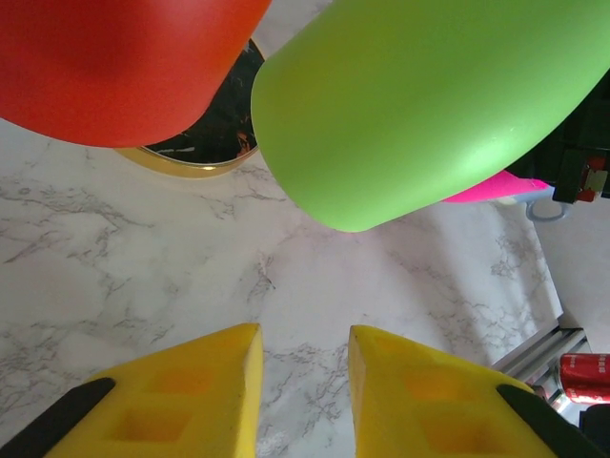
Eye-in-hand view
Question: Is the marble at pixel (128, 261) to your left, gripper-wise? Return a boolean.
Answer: True

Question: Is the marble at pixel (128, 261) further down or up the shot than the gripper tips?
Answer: In the shot, the marble at pixel (128, 261) appears further up.

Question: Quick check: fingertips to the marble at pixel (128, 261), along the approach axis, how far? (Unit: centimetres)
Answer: Depth-wise, along the approach, the marble at pixel (128, 261) lies in front of the fingers by 12.2 centimetres.

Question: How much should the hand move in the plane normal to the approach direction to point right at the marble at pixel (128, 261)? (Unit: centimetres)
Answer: To line the gripper up with the marble at pixel (128, 261) in its own frame, it should move 11.3 centimetres left and 6.1 centimetres down.

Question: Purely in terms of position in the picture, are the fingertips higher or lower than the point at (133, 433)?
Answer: The fingertips are higher in the picture.

